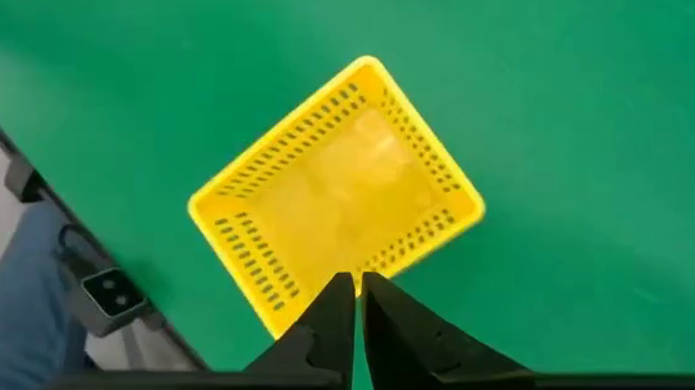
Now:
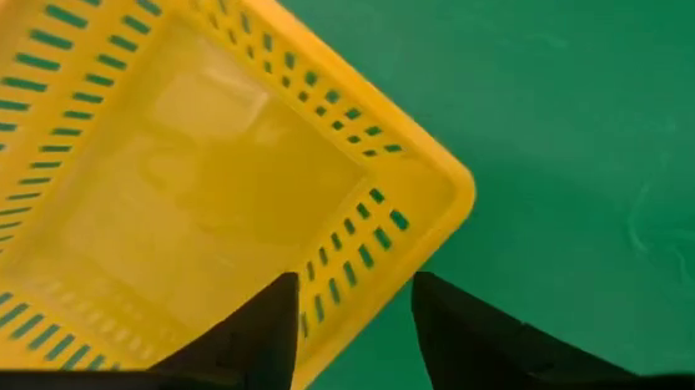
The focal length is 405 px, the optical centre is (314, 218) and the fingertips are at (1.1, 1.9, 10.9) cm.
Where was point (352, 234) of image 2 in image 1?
[426, 227]
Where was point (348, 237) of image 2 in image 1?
[424, 228]
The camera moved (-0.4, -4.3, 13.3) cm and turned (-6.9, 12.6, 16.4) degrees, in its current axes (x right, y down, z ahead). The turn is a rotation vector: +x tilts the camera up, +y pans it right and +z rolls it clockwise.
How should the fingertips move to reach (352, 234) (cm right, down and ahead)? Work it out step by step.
Same point in image 1: (426, 227)
Lens distortion: small
With the camera's turn undone = (426, 227) rotated by (6.9, -12.6, -16.4) degrees = (327, 160)
Parallax in y = 160 - 234 = -74 px
Pixels from centre = 160 - 218 = -58 px
Depth = (focal length · move down - pixels from centre · move ahead) / parallax = (405 · (-4.3) - (-58) · 13.3) / (-74) = (-1741.5 - (-771.4)) / (-74) = -970.1 / (-74) = 13.1 cm
Right of the camera = (x - centre x) · depth / focal length = (352 - 314) · 13.1 / 405 = 1.2 cm
Down from the camera = (y - centre y) · depth / focal length = (234 - 218) · 13.1 / 405 = 0.5 cm
Offset = (right, down, depth) - fingertips = (1.2, 0.5, 13.1) - (1.1, 1.9, 10.9) = (0.1, -1.4, 2.2) cm
Between the fingers? no
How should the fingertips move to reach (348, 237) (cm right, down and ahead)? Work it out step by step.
Same point in image 1: (424, 228)
Lens distortion: small
With the camera's turn undone = (424, 228) rotated by (6.9, -12.6, -16.4) degrees = (325, 162)
Parallax in y = 162 - 237 = -75 px
Pixels from centre = 162 - 218 = -56 px
Depth = (focal length · move down - pixels from centre · move ahead) / parallax = (405 · (-4.3) - (-56) · 13.3) / (-75) = (-1741.5 - (-744.8)) / (-75) = -996.7 / (-75) = 13.3 cm
Right of the camera = (x - centre x) · depth / focal length = (348 - 314) · 13.3 / 405 = 1.1 cm
Down from the camera = (y - centre y) · depth / focal length = (237 - 218) · 13.3 / 405 = 0.6 cm
Offset = (right, down, depth) - fingertips = (1.1, 0.6, 13.3) - (1.1, 1.9, 10.9) = (0.0, -1.3, 2.4) cm
Between the fingers? no
